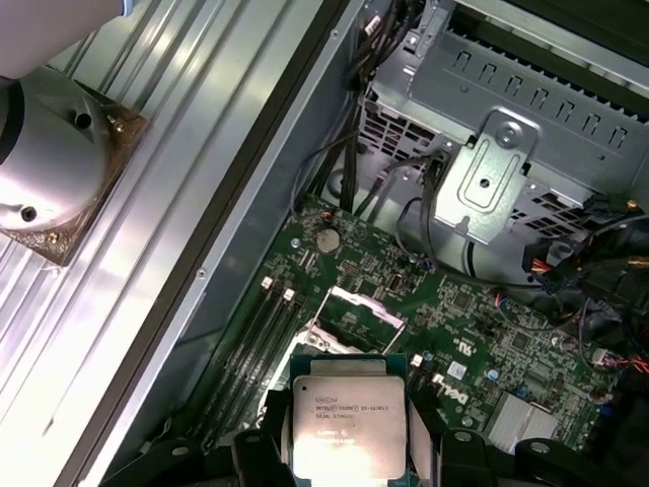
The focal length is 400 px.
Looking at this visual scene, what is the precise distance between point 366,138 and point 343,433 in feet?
0.844

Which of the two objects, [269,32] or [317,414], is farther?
[269,32]

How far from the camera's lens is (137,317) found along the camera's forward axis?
364mm

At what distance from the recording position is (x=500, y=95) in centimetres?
26.6

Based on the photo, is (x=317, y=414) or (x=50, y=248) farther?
(x=50, y=248)

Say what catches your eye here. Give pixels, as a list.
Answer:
- cpu cover (362, 304)

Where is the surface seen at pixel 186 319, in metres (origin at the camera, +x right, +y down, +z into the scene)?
(-0.067, 0.034, 0.193)

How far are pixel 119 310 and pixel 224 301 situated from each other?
140 millimetres

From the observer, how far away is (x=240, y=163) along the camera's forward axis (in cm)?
19.7

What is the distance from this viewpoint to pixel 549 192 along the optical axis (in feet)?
0.879

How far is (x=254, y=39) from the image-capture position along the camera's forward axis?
381 millimetres

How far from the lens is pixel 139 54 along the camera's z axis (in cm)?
38.4

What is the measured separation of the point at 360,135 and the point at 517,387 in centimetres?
24.8

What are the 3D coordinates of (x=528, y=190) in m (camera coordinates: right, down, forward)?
(0.142, -0.041, 0.277)

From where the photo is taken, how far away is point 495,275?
1.146 feet

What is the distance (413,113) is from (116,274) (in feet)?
0.966

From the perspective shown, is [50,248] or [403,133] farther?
[50,248]

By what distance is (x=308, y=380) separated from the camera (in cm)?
14.6
